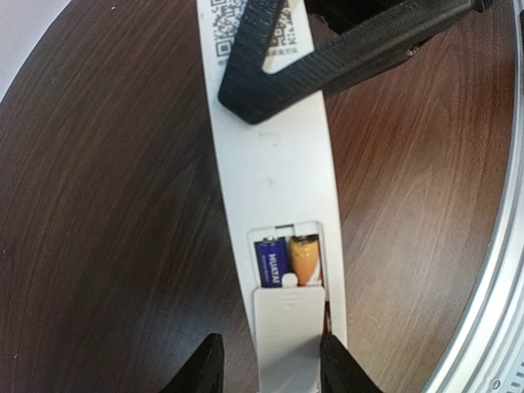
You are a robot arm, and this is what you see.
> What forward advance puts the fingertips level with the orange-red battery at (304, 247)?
1.0 centimeters
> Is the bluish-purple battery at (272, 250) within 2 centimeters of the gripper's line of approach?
nope
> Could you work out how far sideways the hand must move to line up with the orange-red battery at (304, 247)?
right by 1.0 centimeters
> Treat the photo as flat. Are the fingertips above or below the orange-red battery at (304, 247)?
below
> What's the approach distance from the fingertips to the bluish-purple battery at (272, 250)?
1.0 centimeters
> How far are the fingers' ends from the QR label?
11.8 centimeters
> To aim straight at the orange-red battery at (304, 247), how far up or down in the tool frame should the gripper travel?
up by 3.9 centimeters
